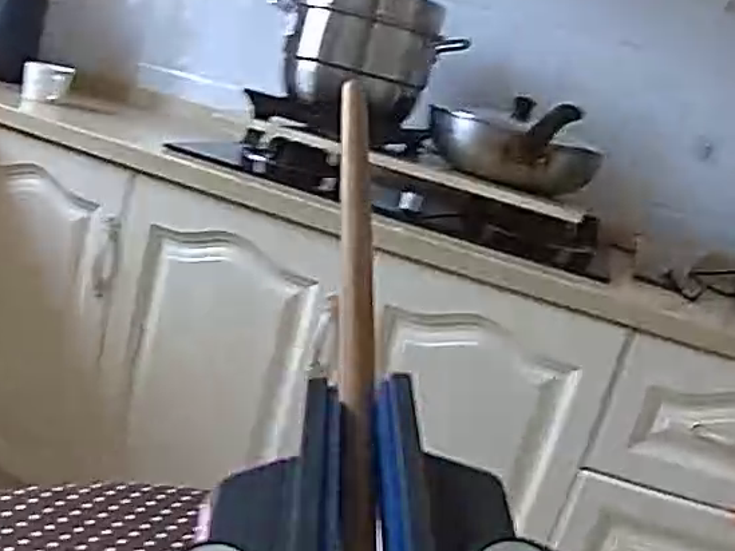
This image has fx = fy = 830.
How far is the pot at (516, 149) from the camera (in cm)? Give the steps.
Real size ~ 29.5 cm
Edge pixels: (431, 130), (602, 157)
Apparent size = sqrt((602 - 431)**2 + (157 - 130)**2) = 173 px
Depth = focal length * real size / apparent size = 830 * 29.5 / 173 = 141.5 cm
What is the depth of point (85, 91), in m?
2.023
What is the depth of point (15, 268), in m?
1.433
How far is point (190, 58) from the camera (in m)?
1.938
